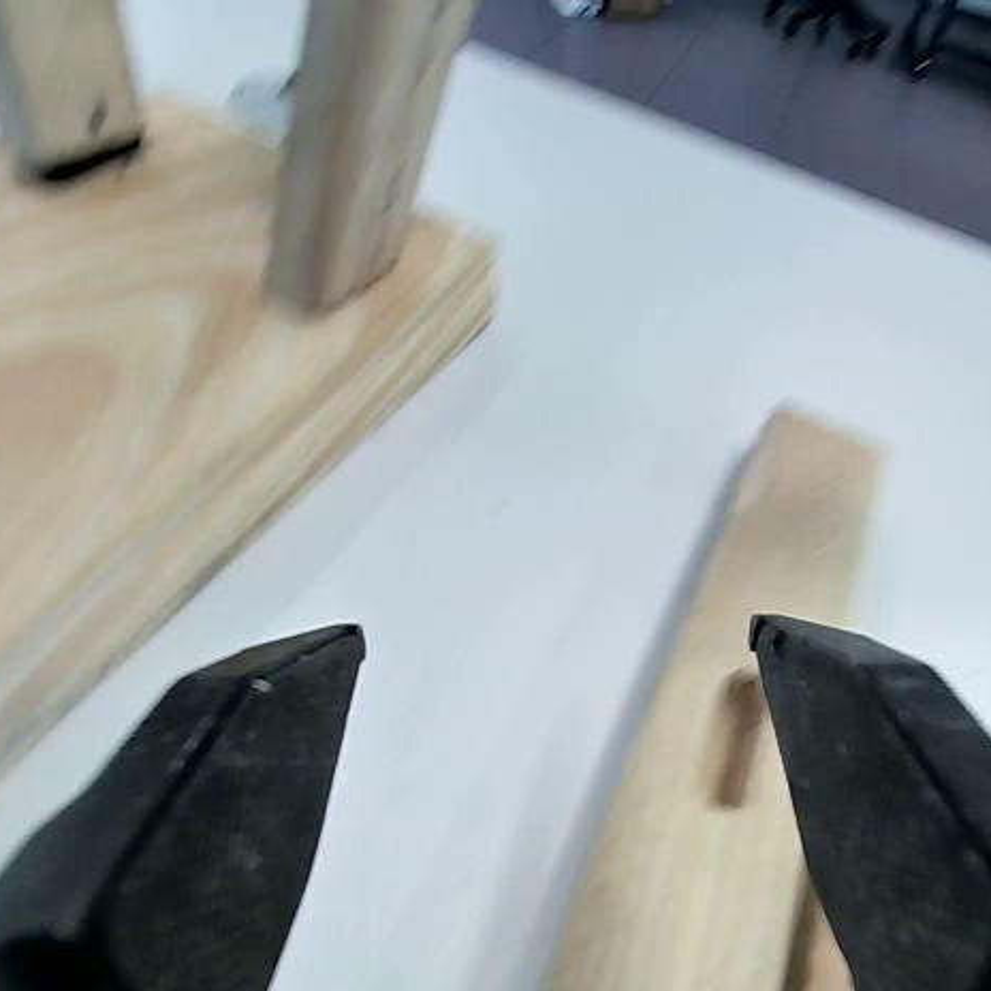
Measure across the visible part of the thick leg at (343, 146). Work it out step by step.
True size ≈ 3.6 cm
Edge pixels: (290, 136), (422, 161)
Size in the image = √((422 − 290)² + (161 − 136)²) = 134 px
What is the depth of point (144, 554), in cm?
15.0
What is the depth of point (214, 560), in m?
0.171
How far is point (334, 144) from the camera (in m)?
0.159
